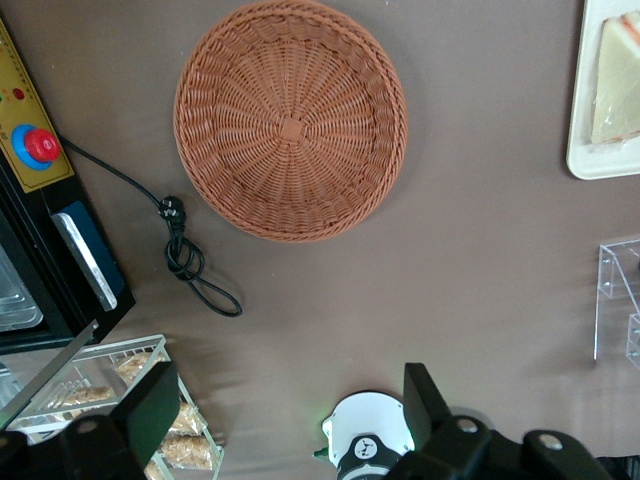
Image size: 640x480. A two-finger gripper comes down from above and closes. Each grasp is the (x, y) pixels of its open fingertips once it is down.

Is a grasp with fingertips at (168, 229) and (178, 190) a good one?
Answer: No

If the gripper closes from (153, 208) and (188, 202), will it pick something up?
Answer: Yes

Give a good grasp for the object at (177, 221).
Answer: [[153, 215], [195, 215]]

